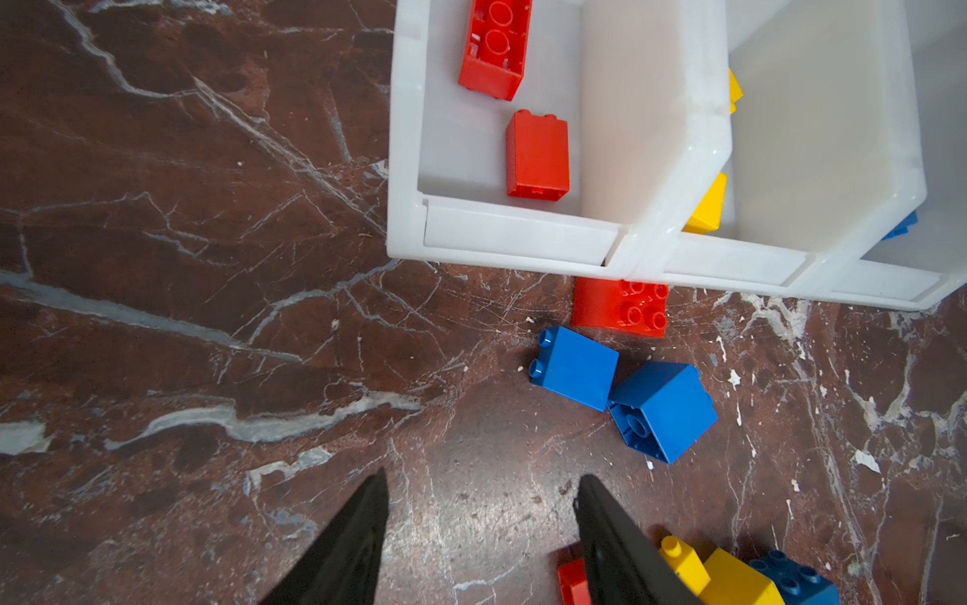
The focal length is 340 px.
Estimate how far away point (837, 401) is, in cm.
24.8
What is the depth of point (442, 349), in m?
0.178
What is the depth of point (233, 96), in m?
0.165
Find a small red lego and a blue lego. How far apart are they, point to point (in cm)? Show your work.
Small red lego: at (622, 305), depth ≈ 18.6 cm
Blue lego: at (575, 364), depth ≈ 18.0 cm
Difference across the image ≈ 4.0 cm
Depth difference = 18.6 - 18.0 = 0.6 cm
Total distance = √(difference across the image² + depth difference²) = √(4.0² + 0.6²) = 4.0 cm
